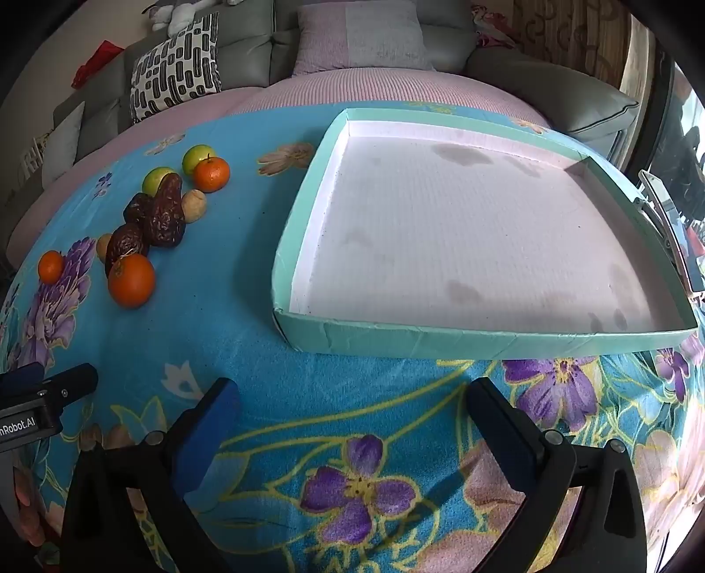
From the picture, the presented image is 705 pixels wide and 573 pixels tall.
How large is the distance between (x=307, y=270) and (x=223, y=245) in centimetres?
6.5

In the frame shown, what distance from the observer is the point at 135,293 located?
125 mm

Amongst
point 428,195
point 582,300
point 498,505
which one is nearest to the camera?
point 498,505

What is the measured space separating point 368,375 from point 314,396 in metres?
0.023

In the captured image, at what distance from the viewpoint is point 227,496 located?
0.078m

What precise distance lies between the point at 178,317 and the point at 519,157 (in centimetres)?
32.9

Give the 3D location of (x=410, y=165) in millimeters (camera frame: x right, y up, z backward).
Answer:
(48, 112, -195)

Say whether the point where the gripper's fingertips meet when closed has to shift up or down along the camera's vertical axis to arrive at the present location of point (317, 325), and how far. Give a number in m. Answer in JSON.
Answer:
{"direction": "up", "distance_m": 0.029}

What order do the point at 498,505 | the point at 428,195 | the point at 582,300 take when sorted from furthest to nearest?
the point at 428,195 → the point at 582,300 → the point at 498,505

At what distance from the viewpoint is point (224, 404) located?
89 mm

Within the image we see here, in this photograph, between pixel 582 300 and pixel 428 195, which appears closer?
pixel 582 300

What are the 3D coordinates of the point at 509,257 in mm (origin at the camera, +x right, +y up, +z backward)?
(92, 27, -137)

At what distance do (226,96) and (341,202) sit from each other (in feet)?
2.539

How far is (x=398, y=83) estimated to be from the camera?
0.398 meters

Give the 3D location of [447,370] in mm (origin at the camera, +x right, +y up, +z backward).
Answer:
(41, -29, -108)

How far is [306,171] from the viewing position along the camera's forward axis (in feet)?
0.665

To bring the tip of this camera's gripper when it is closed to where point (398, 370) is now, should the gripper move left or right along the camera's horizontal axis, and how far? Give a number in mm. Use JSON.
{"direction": "right", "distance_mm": 19}

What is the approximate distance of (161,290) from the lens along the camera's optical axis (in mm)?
139

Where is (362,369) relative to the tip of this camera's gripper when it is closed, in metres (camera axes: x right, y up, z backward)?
(0.004, 0.009, 0.019)

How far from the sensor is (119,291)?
0.389 feet

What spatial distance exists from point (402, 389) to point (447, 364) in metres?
0.023

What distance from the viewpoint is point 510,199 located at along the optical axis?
169 mm

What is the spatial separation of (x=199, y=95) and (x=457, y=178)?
90.6 centimetres

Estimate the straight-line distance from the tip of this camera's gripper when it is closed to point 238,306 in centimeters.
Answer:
6.8

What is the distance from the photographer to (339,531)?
0.072 meters

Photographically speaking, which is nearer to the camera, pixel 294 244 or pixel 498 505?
pixel 498 505

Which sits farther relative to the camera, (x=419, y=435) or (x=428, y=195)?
(x=428, y=195)
